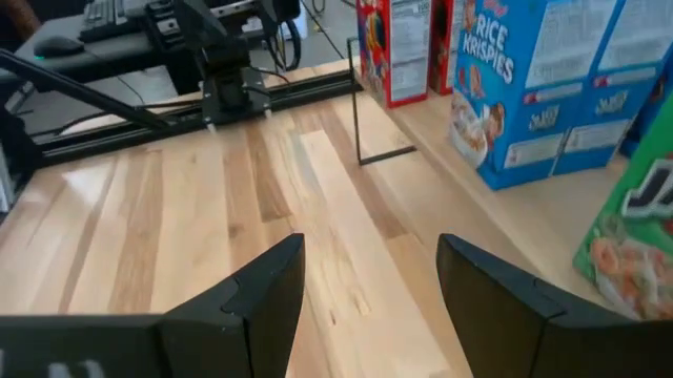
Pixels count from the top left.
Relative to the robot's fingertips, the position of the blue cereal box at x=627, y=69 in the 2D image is higher.
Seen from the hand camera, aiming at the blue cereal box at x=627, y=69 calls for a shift up.
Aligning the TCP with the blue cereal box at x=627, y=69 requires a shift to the right.
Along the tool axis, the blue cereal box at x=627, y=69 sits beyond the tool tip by 10.0 centimetres.
